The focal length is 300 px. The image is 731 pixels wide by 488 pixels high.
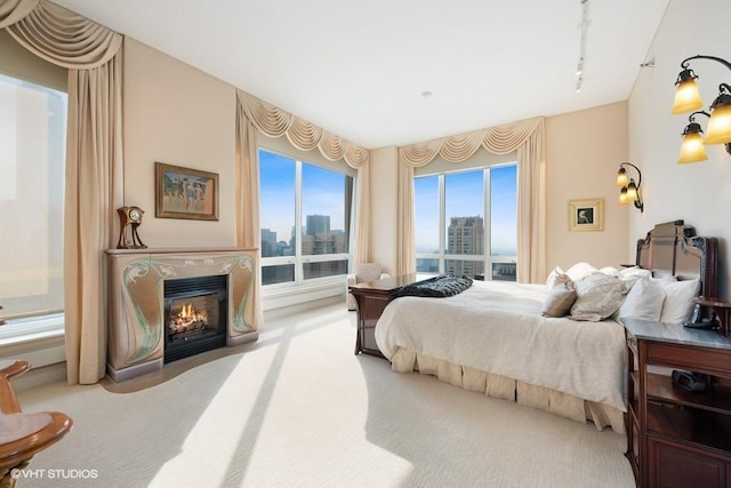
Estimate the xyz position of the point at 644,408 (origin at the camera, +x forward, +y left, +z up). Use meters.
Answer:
(1.41, -1.32, -0.78)

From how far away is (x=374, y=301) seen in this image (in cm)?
308

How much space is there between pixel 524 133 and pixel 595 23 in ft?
6.71

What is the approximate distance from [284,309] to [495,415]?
3.42m

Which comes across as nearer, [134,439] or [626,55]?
[134,439]

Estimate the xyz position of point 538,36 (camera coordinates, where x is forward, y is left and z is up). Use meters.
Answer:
(2.76, -1.60, 1.92)

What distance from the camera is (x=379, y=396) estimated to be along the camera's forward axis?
2354 millimetres

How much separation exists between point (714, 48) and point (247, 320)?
14.5ft

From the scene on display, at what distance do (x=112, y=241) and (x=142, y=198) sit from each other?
500 mm

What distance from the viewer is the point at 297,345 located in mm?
3441

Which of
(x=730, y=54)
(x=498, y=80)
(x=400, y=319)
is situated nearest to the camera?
(x=730, y=54)

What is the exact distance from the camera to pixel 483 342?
2.33m

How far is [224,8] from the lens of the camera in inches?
97.3

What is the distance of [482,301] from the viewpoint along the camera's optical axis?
279 cm

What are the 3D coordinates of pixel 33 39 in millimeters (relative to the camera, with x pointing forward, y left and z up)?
(2309, 2565, 1581)

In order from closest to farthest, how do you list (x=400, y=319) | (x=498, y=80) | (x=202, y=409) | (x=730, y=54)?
1. (x=730, y=54)
2. (x=202, y=409)
3. (x=400, y=319)
4. (x=498, y=80)

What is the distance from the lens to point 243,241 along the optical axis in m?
3.93

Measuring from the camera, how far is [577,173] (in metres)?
4.32

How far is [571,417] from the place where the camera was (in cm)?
205

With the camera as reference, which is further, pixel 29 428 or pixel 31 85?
pixel 31 85

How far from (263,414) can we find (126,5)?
3414mm

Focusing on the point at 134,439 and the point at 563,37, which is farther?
the point at 563,37

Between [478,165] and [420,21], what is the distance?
3057 millimetres
